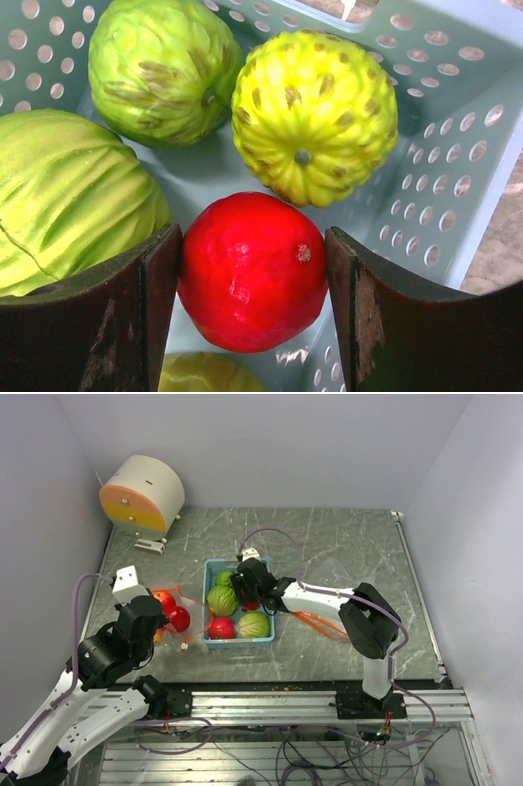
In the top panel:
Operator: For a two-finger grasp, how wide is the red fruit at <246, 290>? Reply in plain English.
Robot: 6.0 centimeters
